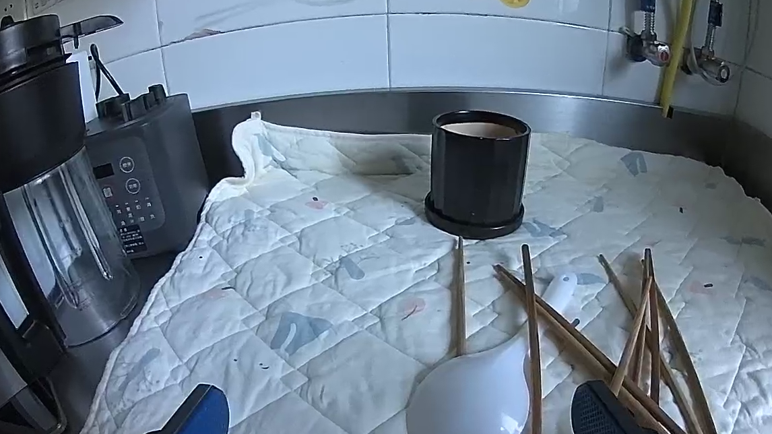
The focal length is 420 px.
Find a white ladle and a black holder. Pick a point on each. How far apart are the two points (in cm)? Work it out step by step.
White ladle: pixel (466, 412), depth ~ 24.8 cm
Black holder: pixel (477, 149), depth ~ 37.4 cm
Offset in the image plane ~ 20.3 cm
Depth offset = 37.4 - 24.8 = 12.6 cm
Distance = sqrt(offset in the image plane**2 + depth offset**2) = sqrt(20.3**2 + 12.6**2) = 23.9 cm
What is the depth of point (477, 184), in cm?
39.6
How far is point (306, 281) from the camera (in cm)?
36.7
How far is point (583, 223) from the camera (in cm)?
44.5
